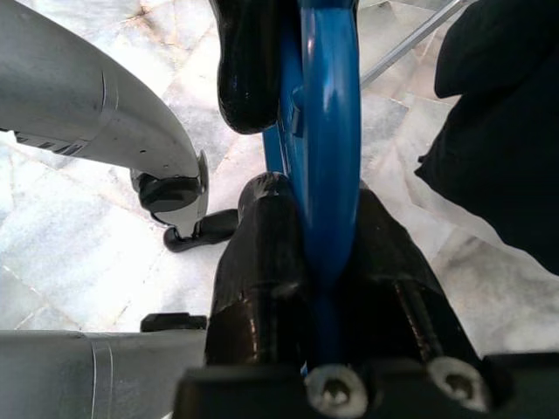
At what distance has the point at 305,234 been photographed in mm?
64

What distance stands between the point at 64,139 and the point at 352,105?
26.9cm

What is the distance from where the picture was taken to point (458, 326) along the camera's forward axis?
7.1 cm

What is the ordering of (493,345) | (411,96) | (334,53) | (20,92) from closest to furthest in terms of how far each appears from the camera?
(334,53), (20,92), (493,345), (411,96)

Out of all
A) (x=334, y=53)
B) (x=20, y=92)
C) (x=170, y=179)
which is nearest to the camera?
(x=334, y=53)

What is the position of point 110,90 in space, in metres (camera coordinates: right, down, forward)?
(-0.128, -0.085, 0.264)

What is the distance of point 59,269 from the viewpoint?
2.485 feet

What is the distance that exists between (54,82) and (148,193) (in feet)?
0.59

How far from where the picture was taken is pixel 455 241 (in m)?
0.74

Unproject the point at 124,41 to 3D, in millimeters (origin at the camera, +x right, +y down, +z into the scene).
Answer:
(-459, -474, 1028)

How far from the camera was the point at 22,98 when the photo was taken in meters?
0.22

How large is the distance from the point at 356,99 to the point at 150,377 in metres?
0.28

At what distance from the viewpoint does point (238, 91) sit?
0.290ft

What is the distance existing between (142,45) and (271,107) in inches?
42.97

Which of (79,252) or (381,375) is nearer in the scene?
(381,375)

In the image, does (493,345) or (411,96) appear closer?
(493,345)

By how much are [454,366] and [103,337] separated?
26.6 cm

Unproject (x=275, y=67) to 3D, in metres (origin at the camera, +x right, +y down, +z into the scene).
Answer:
(-0.001, -0.033, 0.086)

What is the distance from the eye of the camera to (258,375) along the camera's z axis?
60 mm

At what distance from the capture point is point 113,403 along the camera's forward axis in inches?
9.53

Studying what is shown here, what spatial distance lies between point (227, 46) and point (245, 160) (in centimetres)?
74.5

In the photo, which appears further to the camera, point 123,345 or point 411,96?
point 411,96

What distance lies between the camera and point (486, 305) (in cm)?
69.9
